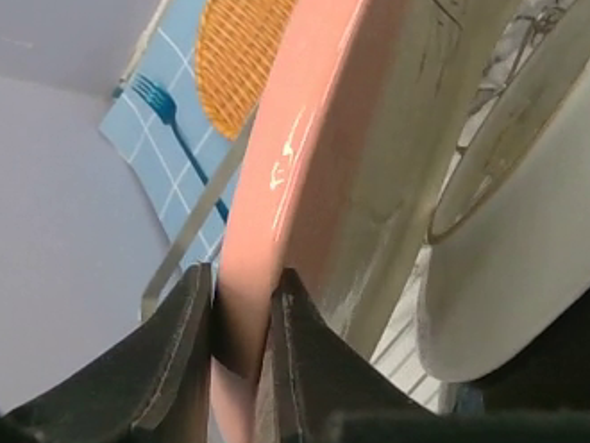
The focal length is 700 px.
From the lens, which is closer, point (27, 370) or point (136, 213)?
point (27, 370)

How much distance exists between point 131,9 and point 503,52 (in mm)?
436

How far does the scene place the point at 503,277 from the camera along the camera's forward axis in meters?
0.216

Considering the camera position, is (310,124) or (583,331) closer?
(310,124)

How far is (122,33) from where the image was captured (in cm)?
72.8

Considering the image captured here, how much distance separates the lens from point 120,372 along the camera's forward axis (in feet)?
0.292

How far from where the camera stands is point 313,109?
125 millimetres

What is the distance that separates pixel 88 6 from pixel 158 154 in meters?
0.170

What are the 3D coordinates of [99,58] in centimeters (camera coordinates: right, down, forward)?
(-21.0, -17.6, 73.8)

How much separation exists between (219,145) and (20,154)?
18.6 cm

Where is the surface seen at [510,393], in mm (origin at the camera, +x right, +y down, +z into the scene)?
(64, 51, 211)

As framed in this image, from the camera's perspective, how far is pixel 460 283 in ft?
0.775

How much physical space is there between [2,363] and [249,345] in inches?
15.17

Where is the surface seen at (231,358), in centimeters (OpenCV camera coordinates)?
(-1.2, 2.7, 13.8)

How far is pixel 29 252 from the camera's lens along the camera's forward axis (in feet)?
1.798

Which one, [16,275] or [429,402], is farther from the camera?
[16,275]

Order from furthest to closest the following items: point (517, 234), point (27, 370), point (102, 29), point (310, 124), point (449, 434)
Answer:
point (102, 29)
point (27, 370)
point (517, 234)
point (310, 124)
point (449, 434)

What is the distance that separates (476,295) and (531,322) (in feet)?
0.094

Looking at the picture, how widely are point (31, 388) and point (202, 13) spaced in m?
0.333

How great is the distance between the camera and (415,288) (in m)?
0.447

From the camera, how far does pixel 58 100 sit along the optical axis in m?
0.720

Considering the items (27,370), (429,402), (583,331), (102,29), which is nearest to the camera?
(583,331)

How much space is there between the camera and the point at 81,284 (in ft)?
1.829
